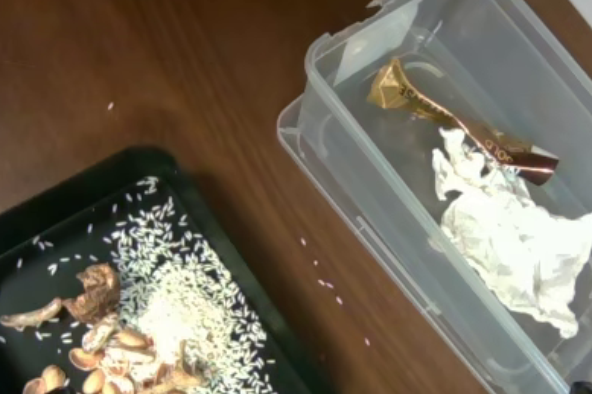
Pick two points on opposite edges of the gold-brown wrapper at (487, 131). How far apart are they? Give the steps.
True size ≈ 17.0 cm
Opposite edges: (376, 76), (555, 166)
Size in pixels = sqrt((555 - 376)^2 + (166 - 76)^2) = 200 px
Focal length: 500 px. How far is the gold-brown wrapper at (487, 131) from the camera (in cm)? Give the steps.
Distance = focal length * true size / size in pixels = 500 * 17.0 / 200 = 42.5 cm
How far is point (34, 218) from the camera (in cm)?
33.7
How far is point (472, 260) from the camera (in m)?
0.417
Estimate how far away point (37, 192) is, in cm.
36.2
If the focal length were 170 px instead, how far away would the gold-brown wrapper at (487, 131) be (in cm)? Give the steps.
Distance = focal length * true size / size in pixels = 170 * 17.0 / 200 = 14.4 cm
